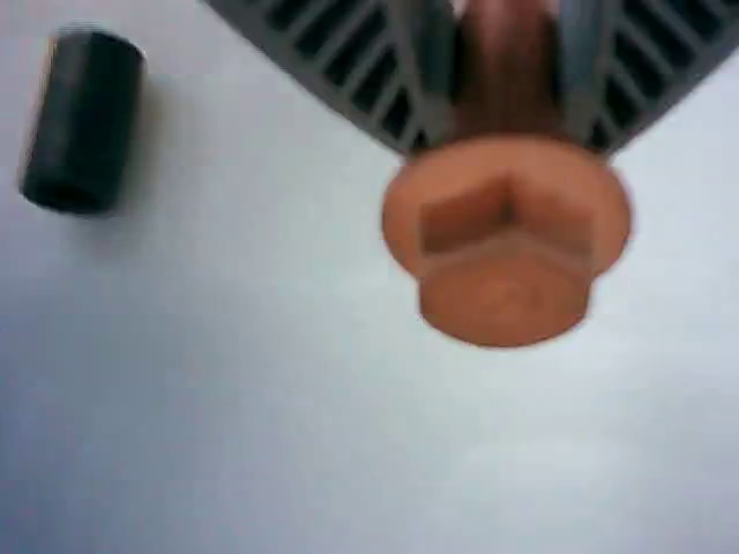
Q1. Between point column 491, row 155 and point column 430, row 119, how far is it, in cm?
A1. 1.1 centimetres.

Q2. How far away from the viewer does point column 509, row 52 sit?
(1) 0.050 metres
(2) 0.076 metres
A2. 2

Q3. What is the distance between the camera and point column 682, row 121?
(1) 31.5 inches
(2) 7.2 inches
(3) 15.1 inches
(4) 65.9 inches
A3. 2

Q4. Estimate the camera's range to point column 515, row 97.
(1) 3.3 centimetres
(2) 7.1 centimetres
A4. 2

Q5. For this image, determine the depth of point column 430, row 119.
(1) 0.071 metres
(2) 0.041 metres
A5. 1

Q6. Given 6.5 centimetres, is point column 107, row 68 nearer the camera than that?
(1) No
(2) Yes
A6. 1

